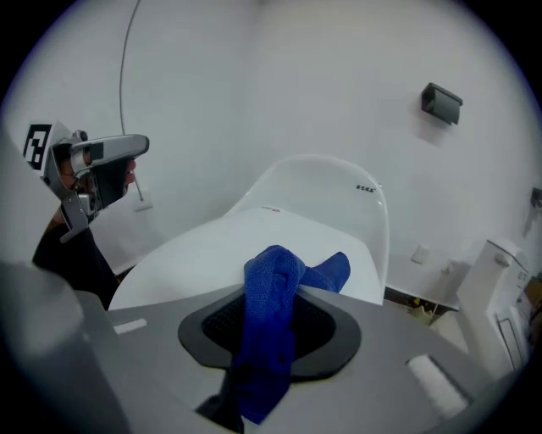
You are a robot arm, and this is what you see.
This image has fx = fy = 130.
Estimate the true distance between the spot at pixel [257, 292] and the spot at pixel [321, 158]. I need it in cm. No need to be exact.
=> Close to 38 cm.
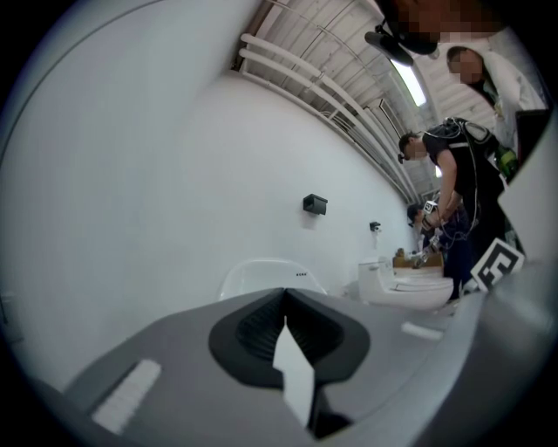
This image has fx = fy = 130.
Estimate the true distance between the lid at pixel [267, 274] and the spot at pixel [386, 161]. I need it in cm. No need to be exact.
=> Close to 285 cm.
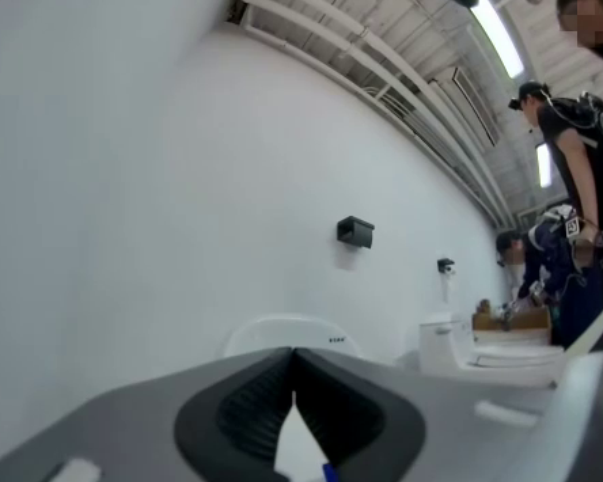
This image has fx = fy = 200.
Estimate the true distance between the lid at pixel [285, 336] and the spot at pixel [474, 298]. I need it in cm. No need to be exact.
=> Close to 244 cm.
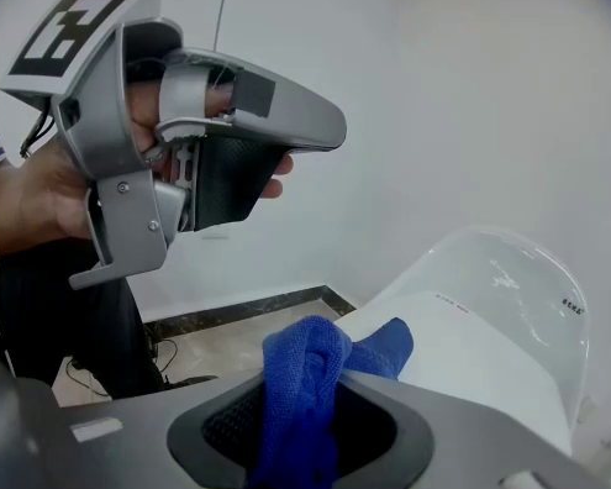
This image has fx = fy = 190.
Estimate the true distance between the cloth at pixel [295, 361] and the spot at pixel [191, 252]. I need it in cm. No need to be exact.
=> Close to 58 cm.
